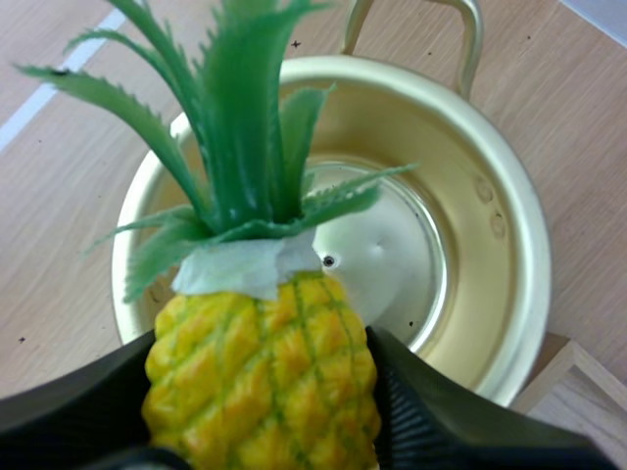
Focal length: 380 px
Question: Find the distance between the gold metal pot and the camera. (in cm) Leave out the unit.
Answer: 19.1

